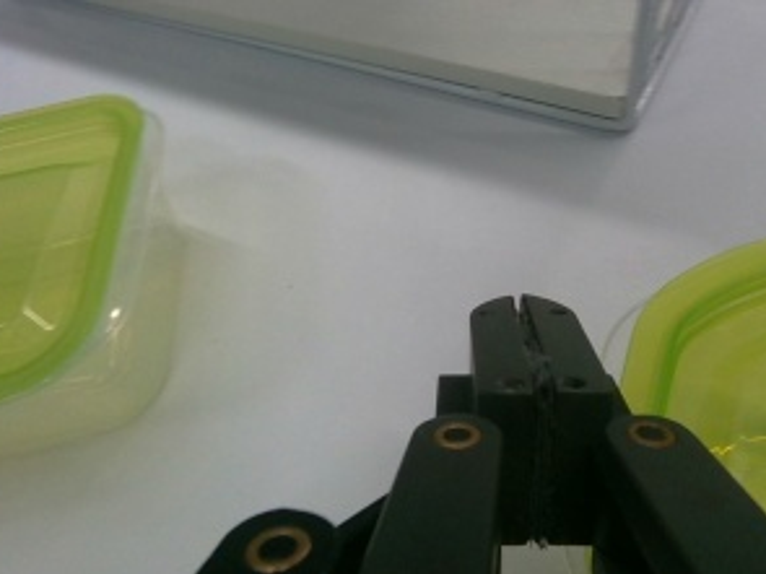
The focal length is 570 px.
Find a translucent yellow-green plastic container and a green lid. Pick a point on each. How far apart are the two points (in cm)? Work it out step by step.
Translucent yellow-green plastic container: pixel (89, 289), depth ≈ 14.3 cm
Green lid: pixel (27, 172), depth ≈ 19.2 cm
Gap in the image plane ≈ 6.9 cm
Depth gap = 19.2 − 14.3 = 4.9 cm
Straight-line distance = √(gap in the image plane² + depth gap²) = √(6.9² + 4.9²) = 8.5 cm
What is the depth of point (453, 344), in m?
0.18
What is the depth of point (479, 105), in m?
0.23
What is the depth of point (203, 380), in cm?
18.2
